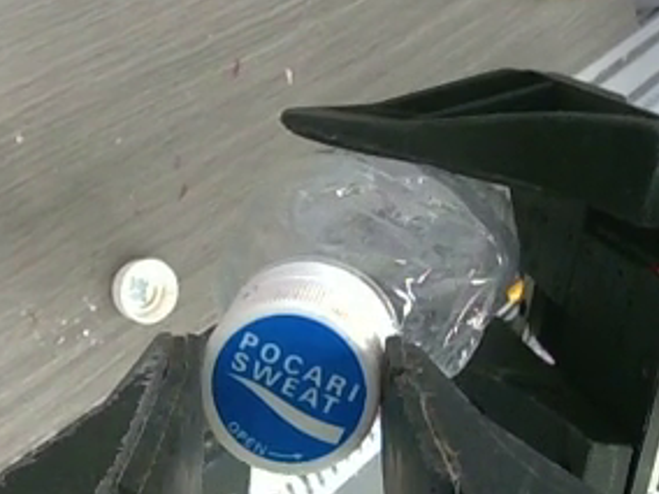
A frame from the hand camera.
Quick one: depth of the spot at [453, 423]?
10.3 centimeters
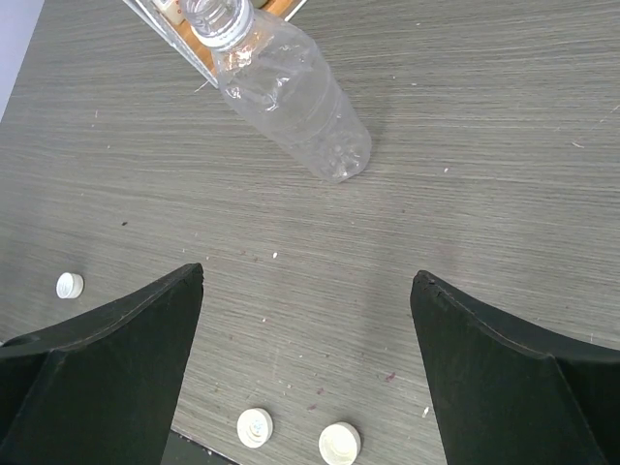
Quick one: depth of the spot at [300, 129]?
25.2 centimeters
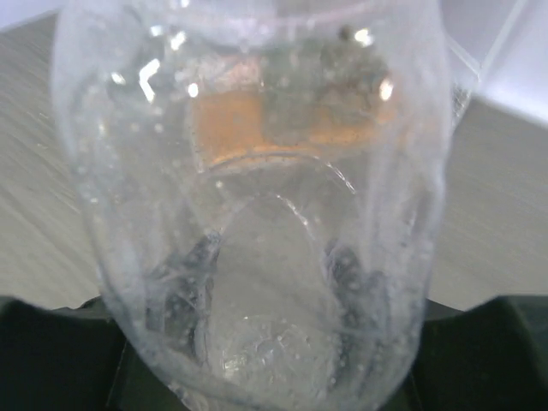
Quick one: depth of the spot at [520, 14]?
37.9 centimeters
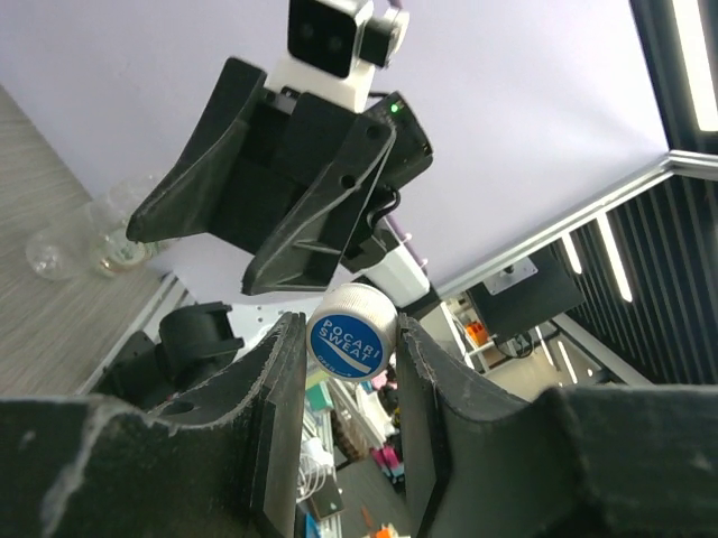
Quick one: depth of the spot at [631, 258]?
373.5 centimeters
